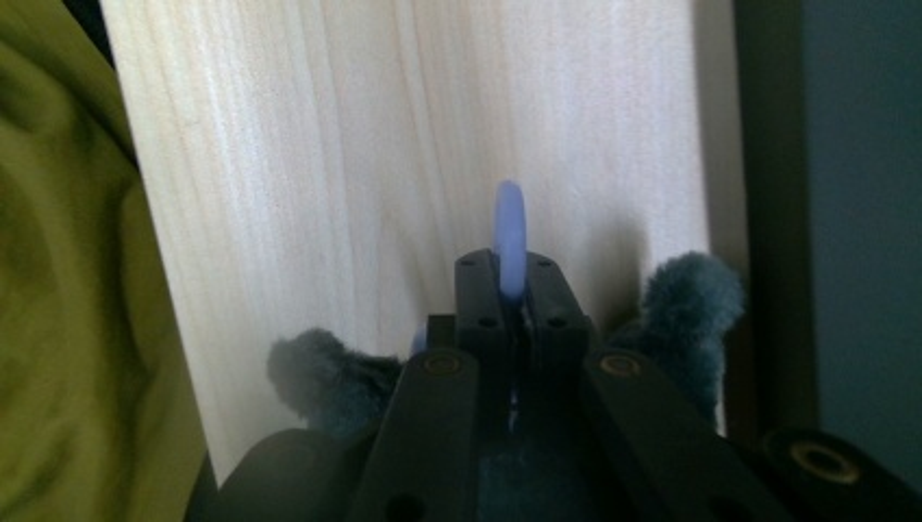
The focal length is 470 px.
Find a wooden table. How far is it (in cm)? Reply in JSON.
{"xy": [414, 140], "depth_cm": 12.5}
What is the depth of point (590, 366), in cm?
7.4
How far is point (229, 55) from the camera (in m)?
0.127
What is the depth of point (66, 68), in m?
0.205
